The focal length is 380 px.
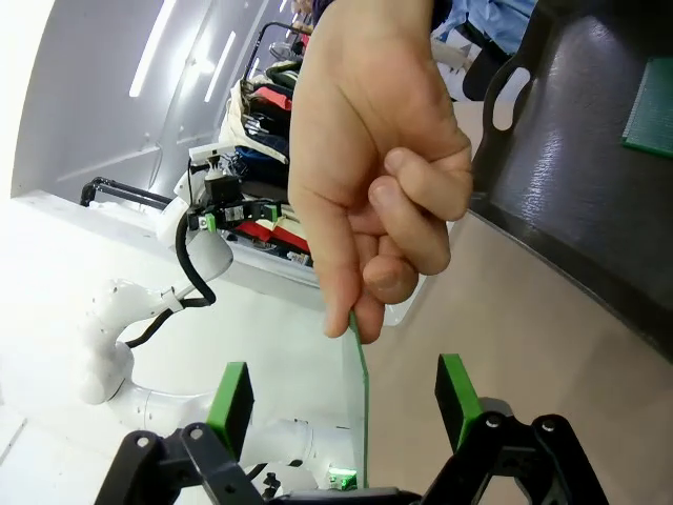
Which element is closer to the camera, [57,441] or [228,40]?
[57,441]

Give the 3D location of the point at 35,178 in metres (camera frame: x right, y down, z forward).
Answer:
(-1.798, -0.487, 1.703)

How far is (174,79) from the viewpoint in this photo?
331.1 centimetres

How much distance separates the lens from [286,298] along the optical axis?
1.933m

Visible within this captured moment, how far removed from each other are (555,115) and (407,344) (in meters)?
0.403

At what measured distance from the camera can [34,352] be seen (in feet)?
6.006

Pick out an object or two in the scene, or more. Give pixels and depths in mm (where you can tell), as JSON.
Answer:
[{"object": "tray", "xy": [589, 201], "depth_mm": 241}, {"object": "held PCB", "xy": [365, 411]}]

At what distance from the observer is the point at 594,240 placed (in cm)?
22.8

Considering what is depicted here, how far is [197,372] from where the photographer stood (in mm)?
1924

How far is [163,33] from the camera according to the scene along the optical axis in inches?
101.98

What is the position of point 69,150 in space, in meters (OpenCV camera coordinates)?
(-1.784, -0.728, 2.009)

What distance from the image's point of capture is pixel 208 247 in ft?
2.412

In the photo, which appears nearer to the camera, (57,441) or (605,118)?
(605,118)

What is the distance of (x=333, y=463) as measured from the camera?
0.802m

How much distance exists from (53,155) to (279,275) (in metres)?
1.642

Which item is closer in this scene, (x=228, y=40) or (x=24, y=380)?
(x=24, y=380)

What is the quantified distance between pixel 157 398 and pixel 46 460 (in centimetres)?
250.7

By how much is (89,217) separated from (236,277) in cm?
90.1
